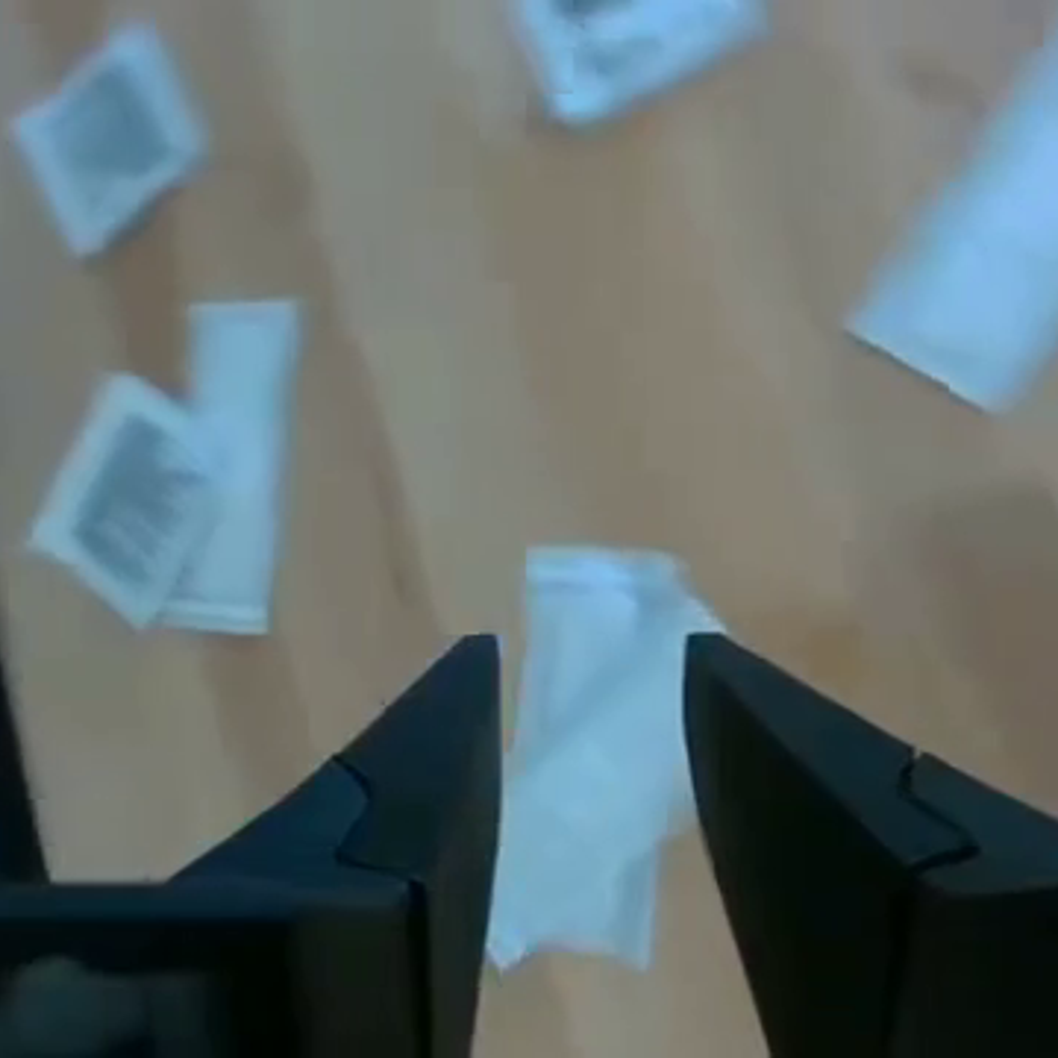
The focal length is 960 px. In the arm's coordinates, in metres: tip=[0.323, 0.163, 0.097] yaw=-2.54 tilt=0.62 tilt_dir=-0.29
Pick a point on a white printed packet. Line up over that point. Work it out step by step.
White printed packet: pixel (110, 136)
Going straight down, the gripper lands at: (771, 659)
Gap right in the image: about -0.185 m
Gap up in the image: about 0.150 m
Image right, in the arm's axes = (cos(yaw), sin(yaw)) = (cos(-2.54), sin(-2.54)) = (-0.824, -0.566)
Image up, in the arm's axes = (-sin(yaw), cos(yaw)) = (0.566, -0.824)
Move = gap right * image right + gap up * image up = -0.185 * (-0.824, -0.566) + 0.150 * (0.566, -0.824) = (0.237, -0.019) m
New position = tip + move = (0.323, 0.163) + (0.237, -0.019) = (0.560, 0.144) m
Length of the move = sqrt(0.237^2 + (-0.019)^2) = 0.238 m
Lined up to begin with (within 0.02 m)? 0.238 >= 0.02, so no
